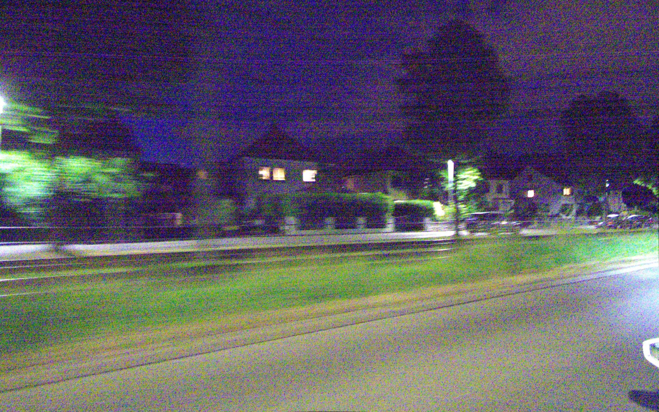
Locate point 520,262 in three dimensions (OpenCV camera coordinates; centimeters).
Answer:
(445, 122, 798)

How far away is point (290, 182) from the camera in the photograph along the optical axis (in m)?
33.5

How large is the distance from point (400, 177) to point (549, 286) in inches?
1378

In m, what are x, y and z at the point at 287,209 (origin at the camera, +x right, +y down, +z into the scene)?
(-3.08, 0.09, 23.16)

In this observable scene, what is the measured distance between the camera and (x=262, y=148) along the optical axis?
3296 centimetres

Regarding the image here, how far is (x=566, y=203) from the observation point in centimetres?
5874

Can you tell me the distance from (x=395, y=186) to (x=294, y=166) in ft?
43.2

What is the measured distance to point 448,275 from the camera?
6.61m

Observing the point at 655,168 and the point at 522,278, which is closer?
the point at 522,278

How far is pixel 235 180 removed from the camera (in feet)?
105

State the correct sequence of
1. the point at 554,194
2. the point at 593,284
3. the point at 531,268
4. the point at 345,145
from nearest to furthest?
the point at 593,284, the point at 531,268, the point at 345,145, the point at 554,194

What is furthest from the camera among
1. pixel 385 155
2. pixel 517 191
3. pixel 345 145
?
pixel 517 191

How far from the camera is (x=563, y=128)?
33.1m

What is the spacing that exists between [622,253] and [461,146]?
11.2 metres

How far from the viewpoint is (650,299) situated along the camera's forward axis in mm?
5673

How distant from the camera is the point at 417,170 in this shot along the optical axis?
36.8 metres

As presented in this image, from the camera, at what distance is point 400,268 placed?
248 inches

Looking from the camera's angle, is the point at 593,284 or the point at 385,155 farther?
the point at 385,155

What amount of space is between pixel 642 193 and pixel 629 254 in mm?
95157

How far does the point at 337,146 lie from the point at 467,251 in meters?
43.7

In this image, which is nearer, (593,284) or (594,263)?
(593,284)

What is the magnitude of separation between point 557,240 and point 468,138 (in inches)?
450

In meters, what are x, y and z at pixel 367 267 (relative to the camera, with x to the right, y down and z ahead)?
(0.67, 1.06, 6.29)
